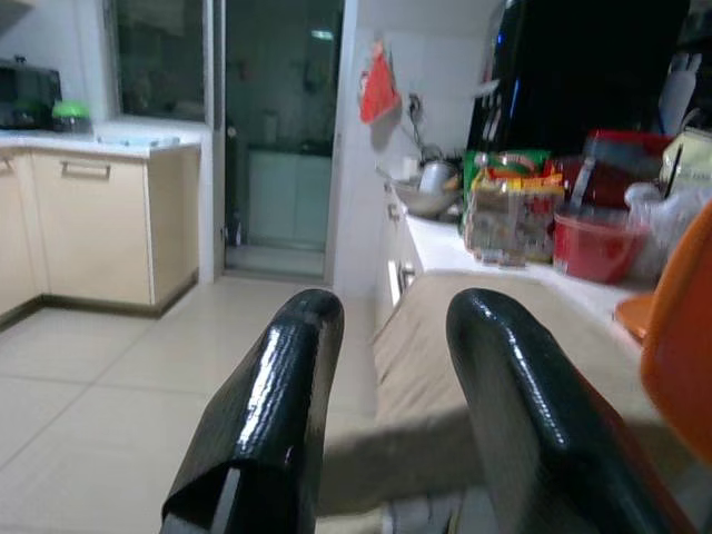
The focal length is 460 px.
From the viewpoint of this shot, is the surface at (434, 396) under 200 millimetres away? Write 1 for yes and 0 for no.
0
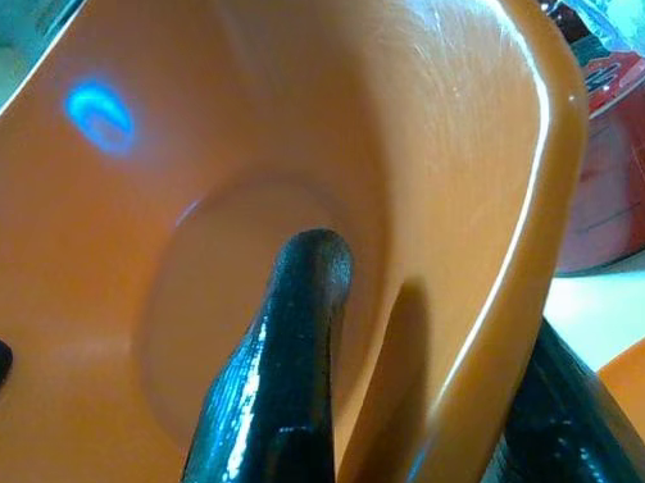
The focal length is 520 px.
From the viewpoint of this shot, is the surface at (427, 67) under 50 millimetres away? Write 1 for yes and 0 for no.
0
